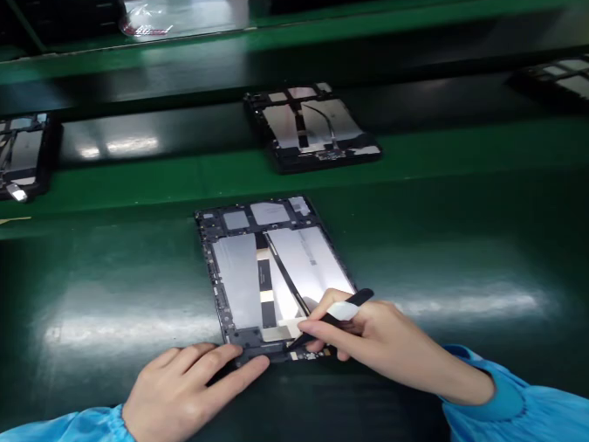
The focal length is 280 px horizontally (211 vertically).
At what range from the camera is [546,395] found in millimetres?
262

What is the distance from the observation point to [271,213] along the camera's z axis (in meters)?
0.37

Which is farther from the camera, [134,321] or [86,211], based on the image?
[86,211]

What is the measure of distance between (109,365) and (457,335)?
1.203 ft

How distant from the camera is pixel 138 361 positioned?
0.25m

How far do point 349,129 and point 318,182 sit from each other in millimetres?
135

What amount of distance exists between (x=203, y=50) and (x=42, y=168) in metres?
0.68

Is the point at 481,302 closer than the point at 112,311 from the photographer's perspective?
No

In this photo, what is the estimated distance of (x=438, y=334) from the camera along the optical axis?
1.130ft

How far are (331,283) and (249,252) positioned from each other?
9.8 cm

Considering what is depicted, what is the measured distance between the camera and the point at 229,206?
368 millimetres

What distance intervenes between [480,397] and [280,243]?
0.723 feet

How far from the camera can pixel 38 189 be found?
34.3cm

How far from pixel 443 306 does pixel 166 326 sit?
1.016 ft

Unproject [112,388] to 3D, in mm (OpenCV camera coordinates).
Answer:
(-182, 234, 234)

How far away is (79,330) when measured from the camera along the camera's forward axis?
255 millimetres

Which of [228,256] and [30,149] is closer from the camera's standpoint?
[228,256]

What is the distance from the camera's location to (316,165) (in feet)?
1.48

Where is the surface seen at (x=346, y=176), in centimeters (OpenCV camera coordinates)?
(7.0, -8.6, 47.0)

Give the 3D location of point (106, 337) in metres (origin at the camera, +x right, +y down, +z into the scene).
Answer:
(-0.206, 0.177, 0.258)

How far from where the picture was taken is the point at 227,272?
12.26 inches
